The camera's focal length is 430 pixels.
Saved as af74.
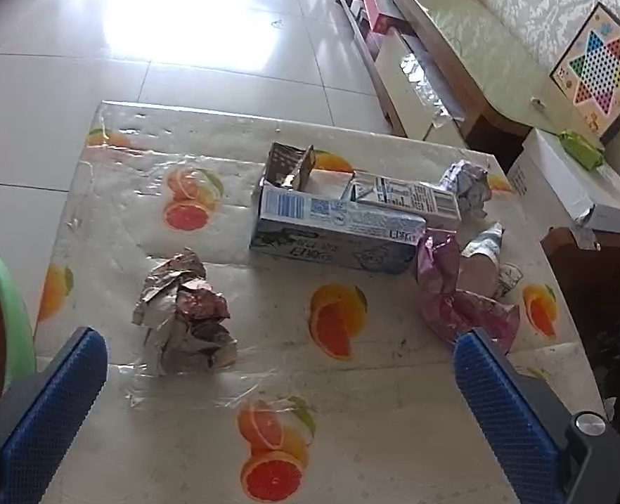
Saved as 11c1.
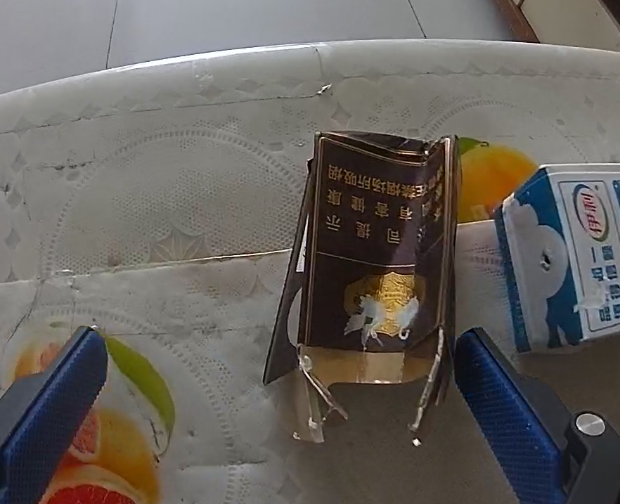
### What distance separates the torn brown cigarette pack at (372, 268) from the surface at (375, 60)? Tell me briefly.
Straight line: 8.9 centimeters.

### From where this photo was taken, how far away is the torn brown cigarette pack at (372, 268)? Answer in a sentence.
The torn brown cigarette pack at (372, 268) sits about 11.6 centimeters away.

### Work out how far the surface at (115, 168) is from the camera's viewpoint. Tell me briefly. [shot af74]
About 38.4 centimeters from the camera.

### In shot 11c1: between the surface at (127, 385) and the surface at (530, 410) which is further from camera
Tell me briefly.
The surface at (127, 385), by depth.

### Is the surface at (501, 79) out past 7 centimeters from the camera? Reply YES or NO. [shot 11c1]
YES

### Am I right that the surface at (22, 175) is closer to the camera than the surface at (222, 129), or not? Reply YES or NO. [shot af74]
NO

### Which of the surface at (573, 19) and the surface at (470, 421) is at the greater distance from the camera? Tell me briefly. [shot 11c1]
Farther: the surface at (573, 19)

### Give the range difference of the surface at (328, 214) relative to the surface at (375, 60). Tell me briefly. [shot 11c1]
That's about -3.9 centimeters.

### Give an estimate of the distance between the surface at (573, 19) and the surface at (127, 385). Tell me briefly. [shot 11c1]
Around 76.2 centimeters, point to point.

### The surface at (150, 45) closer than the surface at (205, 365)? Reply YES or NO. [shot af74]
NO

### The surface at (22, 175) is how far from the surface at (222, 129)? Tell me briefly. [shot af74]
About 70.1 centimeters apart.

